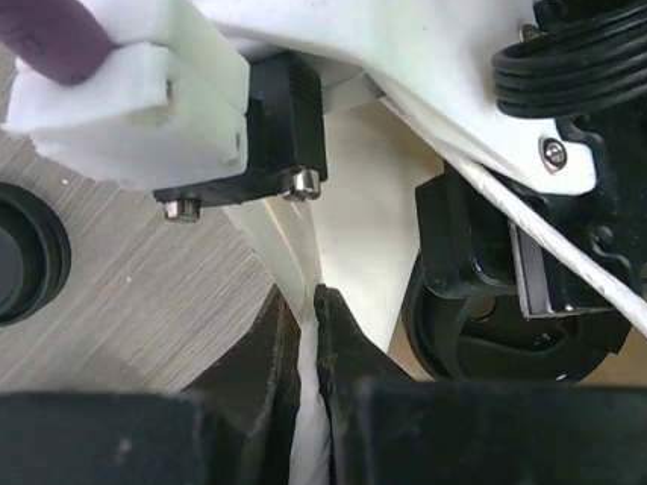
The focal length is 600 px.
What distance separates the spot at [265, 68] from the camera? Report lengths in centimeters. The depth is 8.2 cm.
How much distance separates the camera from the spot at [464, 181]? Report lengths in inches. Around 4.3 in.
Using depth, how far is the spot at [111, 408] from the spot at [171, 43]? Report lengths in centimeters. About 4.4 cm, straight-line.
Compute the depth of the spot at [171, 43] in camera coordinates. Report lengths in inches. 2.5 in, roughly.
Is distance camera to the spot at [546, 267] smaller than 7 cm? no
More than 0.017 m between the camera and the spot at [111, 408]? yes
